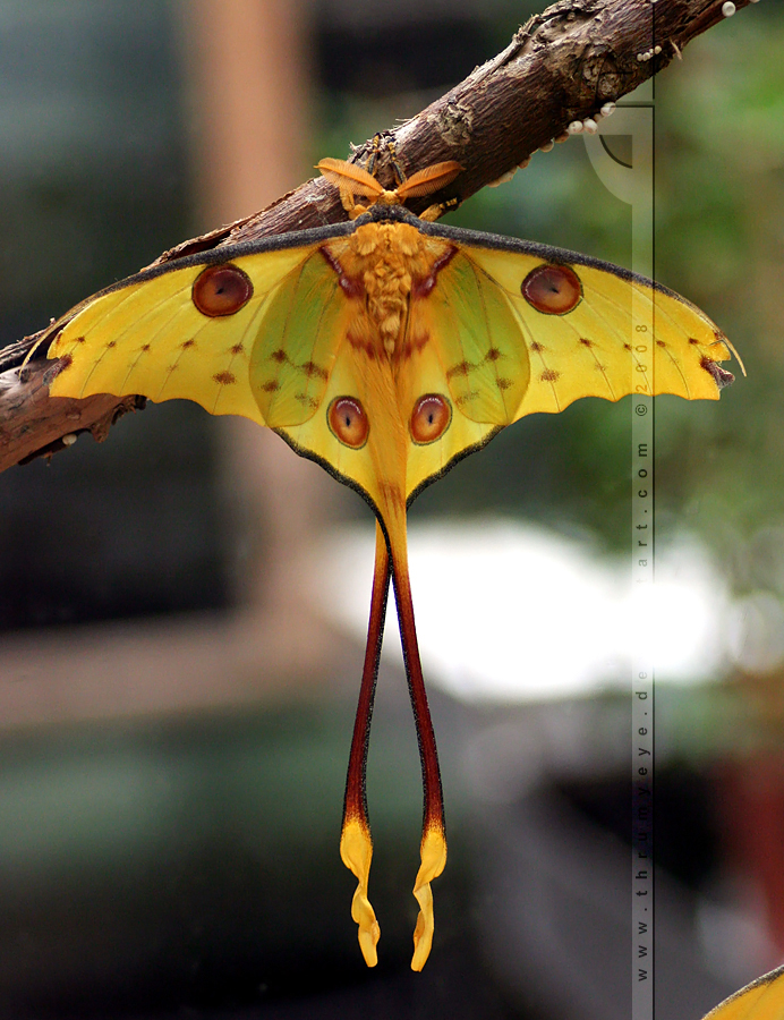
Estimate depth: the spot at pixel (334, 201). ~0.405 metres.
How far off is the moth at (388, 387) from whoever took this picture? ~0.362 metres.
Where along the depth axis is the spot at pixel (211, 336), counting from the camera? ~0.362 metres.
Checking: how far is the spot at pixel (354, 249) from my camera right now? ~0.353 metres.
What is the distance between the camera and the spot at pixel (395, 482)? ~0.360 metres.
How far apart are the spot at pixel (354, 249) and the moth at (388, 387) in real space, point to point? ~0.036 metres.
